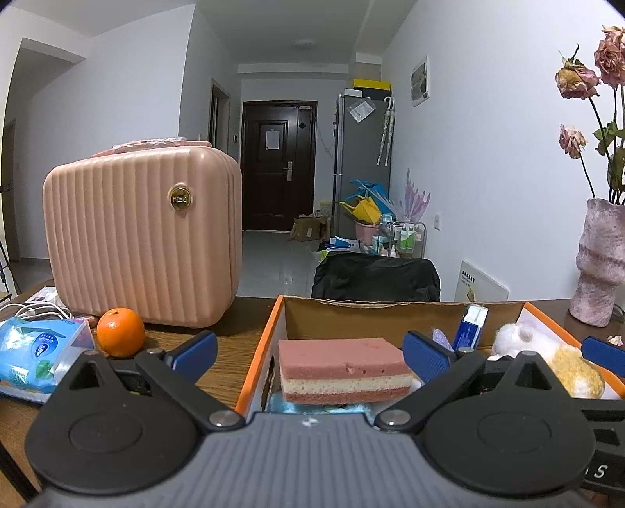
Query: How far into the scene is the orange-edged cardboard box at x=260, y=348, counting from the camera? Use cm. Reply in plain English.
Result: The range from the camera to the orange-edged cardboard box at x=260, y=348 is 22.0 centimeters.
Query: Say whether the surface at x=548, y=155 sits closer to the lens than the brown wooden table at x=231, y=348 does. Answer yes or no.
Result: no
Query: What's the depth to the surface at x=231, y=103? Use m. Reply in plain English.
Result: From where the picture was taken, the surface at x=231, y=103 is about 3.609 meters away.
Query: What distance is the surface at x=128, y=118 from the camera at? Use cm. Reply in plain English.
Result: Seen from the camera, the surface at x=128, y=118 lies at a depth of 210.4 centimeters.
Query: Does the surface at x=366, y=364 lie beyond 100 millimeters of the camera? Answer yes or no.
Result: yes
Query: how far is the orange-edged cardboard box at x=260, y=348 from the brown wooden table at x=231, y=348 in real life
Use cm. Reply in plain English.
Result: Between the brown wooden table at x=231, y=348 and the orange-edged cardboard box at x=260, y=348, the distance is 13.5 centimeters.
